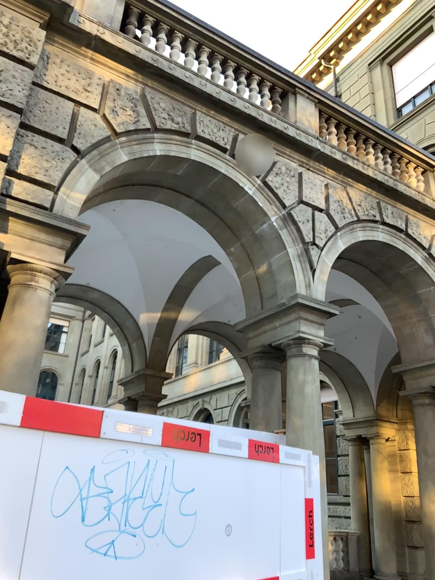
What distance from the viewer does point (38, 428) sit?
2422 millimetres

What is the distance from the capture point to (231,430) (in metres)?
3.80

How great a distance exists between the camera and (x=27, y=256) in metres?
3.94

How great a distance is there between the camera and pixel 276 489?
13.3 ft

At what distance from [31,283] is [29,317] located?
0.28 m

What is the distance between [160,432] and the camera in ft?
10.1

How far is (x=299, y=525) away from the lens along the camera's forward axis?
14.1 ft

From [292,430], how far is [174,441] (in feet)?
6.97

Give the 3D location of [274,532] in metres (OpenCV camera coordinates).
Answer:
(0.47, 2.02, 3.92)

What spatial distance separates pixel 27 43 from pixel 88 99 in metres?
0.70

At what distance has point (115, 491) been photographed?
8.93 feet

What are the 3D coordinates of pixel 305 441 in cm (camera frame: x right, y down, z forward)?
(92, 162, 495)

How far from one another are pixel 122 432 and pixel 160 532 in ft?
2.26

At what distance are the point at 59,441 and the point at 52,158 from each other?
2.72 m

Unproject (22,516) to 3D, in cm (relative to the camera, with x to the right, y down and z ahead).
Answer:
(-92, 110, 229)

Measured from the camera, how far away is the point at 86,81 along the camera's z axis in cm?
482

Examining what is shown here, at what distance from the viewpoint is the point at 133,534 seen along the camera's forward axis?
109 inches
